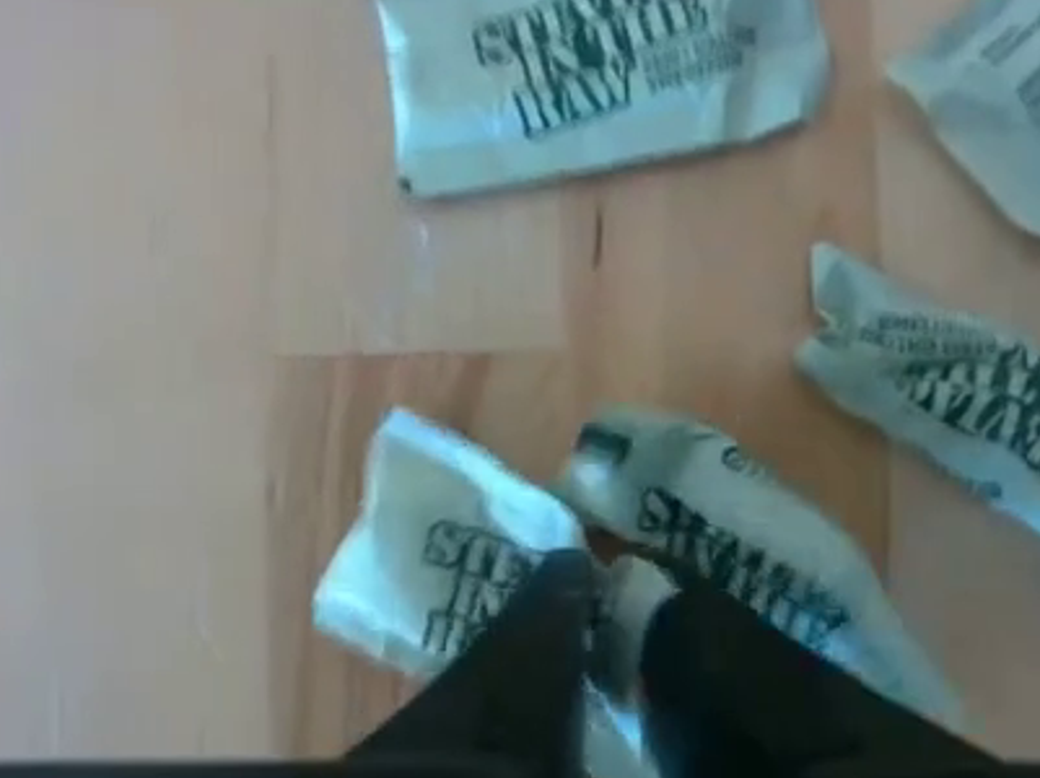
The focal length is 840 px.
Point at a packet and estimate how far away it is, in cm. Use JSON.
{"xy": [571, 68], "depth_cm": 11.3}
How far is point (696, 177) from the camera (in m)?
0.115
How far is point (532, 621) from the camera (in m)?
0.083
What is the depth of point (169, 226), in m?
0.120
